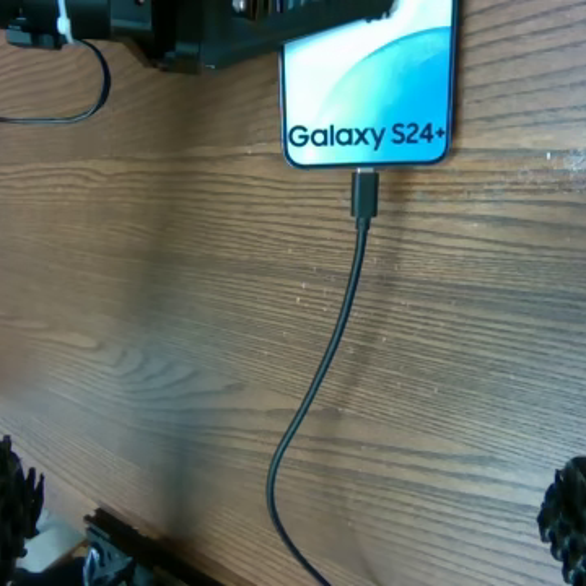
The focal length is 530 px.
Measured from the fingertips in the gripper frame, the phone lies 2.6 cm right, 6.2 cm up and 18.0 cm forward.
